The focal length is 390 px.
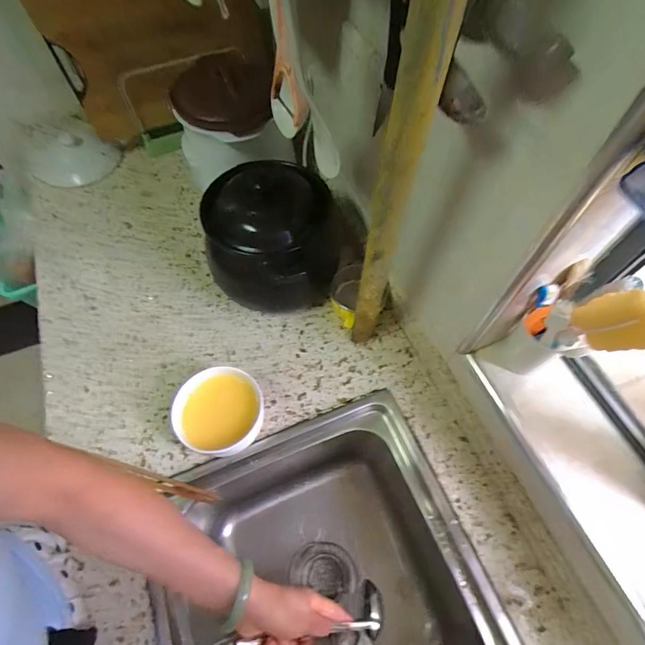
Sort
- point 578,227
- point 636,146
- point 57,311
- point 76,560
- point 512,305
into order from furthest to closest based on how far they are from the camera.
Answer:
point 57,311
point 76,560
point 512,305
point 578,227
point 636,146

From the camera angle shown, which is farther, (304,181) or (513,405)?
(304,181)

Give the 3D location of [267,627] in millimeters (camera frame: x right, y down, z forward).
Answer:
(-56, 311, 393)

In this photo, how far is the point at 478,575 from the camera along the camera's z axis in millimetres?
490

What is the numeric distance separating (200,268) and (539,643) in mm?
741

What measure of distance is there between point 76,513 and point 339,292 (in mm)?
485

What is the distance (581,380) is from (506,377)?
0.098 metres

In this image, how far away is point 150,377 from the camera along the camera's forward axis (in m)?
0.624

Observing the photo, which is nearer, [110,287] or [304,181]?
[304,181]

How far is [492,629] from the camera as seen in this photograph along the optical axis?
46.6cm

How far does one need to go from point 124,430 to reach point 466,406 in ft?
1.674

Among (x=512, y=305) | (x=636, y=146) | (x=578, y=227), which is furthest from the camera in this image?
(x=512, y=305)

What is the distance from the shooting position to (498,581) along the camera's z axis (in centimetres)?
49.1

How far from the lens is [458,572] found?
49.8 centimetres

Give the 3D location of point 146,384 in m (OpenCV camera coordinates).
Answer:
(-0.283, 0.100, 0.619)

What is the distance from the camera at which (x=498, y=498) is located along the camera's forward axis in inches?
21.04

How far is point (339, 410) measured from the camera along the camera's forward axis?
0.593 meters

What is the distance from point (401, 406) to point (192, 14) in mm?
798

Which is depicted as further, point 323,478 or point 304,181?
point 323,478

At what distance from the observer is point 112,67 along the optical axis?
0.717m

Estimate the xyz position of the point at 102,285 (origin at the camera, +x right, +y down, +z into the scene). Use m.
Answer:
(-0.405, -0.068, 0.709)

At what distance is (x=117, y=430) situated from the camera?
58.3 cm

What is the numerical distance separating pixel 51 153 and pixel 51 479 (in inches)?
31.78
